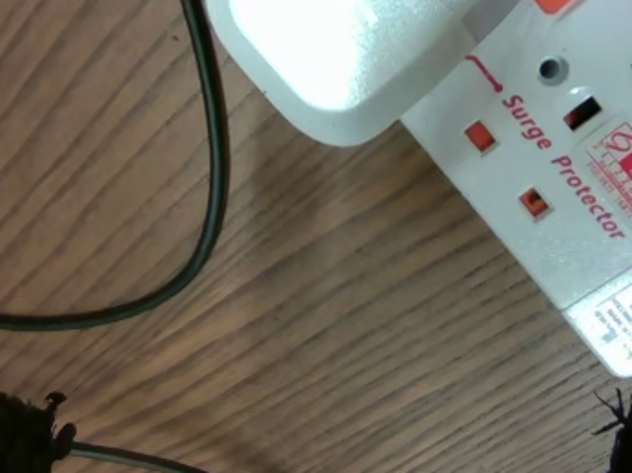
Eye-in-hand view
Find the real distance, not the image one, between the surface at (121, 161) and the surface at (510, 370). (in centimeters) roughly 14.5 cm
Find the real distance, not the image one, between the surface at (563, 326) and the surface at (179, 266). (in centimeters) roughly 12.7 cm
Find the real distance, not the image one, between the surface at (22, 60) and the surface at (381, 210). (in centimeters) roughly 12.3 cm
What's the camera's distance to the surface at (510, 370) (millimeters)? roughly 194 mm
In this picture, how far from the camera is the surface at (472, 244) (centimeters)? roughly 18.2 cm
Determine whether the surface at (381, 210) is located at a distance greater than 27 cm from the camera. no
